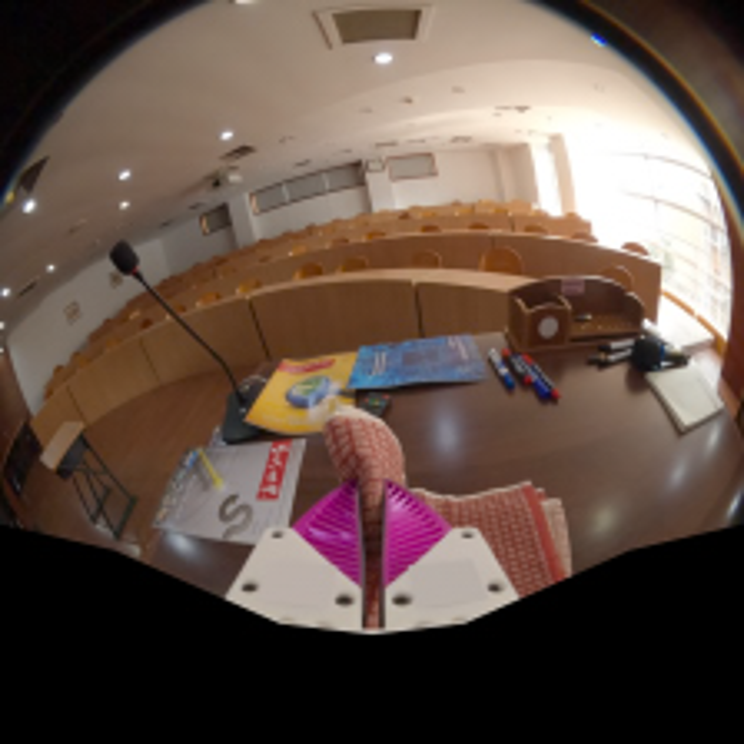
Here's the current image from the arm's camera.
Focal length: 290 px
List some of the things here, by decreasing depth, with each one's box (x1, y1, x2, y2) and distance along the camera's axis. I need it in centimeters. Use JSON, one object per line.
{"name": "wooden chair", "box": [236, 279, 262, 296], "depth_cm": 350.8}
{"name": "wooden chair", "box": [292, 262, 322, 279], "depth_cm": 315.4}
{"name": "wooden chair", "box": [335, 256, 369, 272], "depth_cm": 289.1}
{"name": "wooden chair", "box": [412, 249, 442, 269], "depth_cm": 252.1}
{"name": "wooden chair", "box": [478, 246, 525, 276], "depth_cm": 226.6}
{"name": "blue booklet", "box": [349, 335, 488, 389], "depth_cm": 62.6}
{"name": "yellow booklet", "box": [246, 352, 355, 435], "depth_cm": 59.7}
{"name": "black gooseneck microphone", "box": [110, 242, 262, 445], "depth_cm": 53.9}
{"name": "wooden desk organizer", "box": [508, 276, 644, 352], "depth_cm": 52.7}
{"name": "marker pen", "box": [502, 349, 535, 385], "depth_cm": 52.2}

